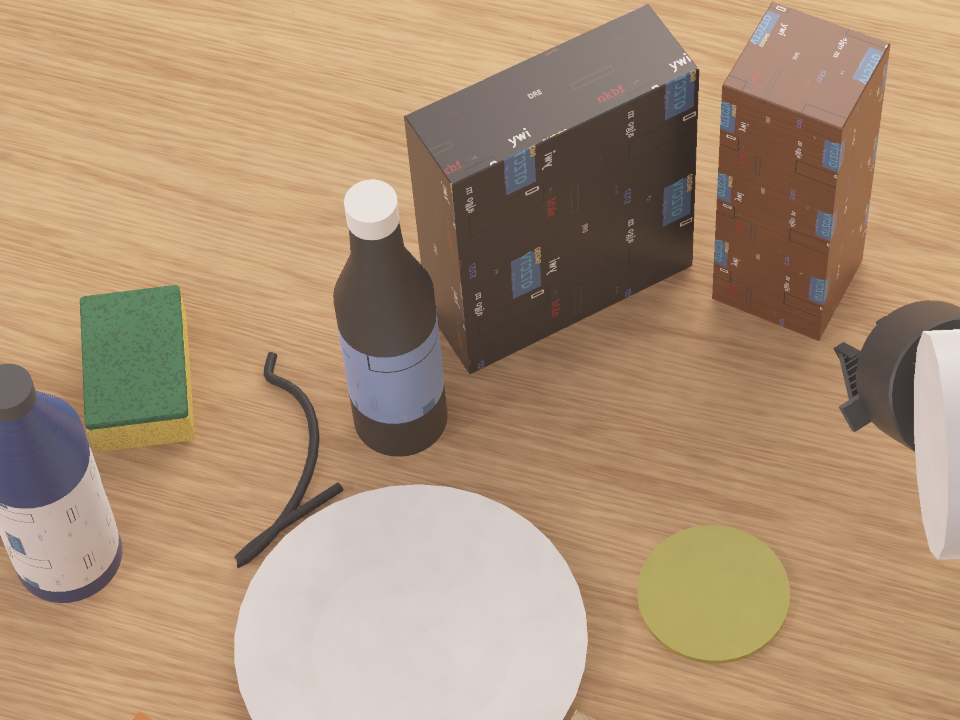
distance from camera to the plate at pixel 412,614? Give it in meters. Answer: 1.58
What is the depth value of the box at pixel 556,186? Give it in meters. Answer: 1.57
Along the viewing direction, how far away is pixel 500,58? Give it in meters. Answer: 1.82
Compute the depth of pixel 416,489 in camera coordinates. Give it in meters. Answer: 1.62
